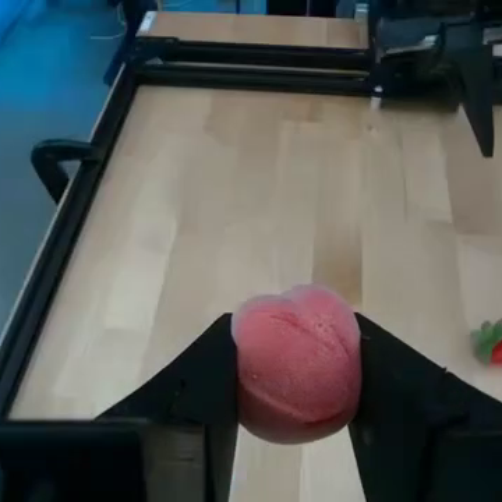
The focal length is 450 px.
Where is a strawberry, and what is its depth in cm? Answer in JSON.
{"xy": [495, 340], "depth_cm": 36.7}
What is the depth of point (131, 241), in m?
0.464
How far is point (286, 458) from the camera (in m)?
0.348
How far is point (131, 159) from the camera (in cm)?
52.9
